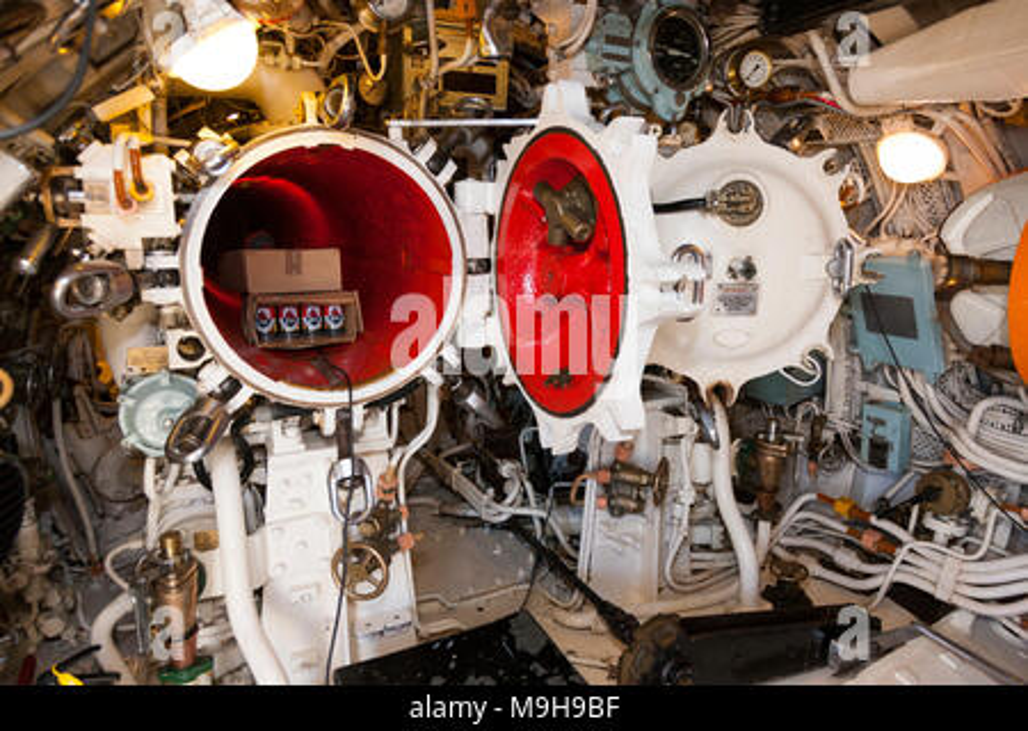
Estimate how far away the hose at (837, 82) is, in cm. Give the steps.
Opposite edges: (805, 35), (889, 114)
True size ≈ 38.9 cm
Size in pixels = √((889 − 805)² + (114 − 35)²) = 115 px
Focal length ≈ 640 px
Distance = focal length × true size / size in pixels = 640 × 38.9 / 115 = 216.5 cm
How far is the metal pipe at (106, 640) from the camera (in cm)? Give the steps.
Opposite edges: (122, 591), (125, 684)
True size ≈ 26.6 cm
Size in pixels = √((125 − 122)² + (684 − 591)²) = 93 px
Distance = focal length × true size / size in pixels = 640 × 26.6 / 93 = 183.1 cm
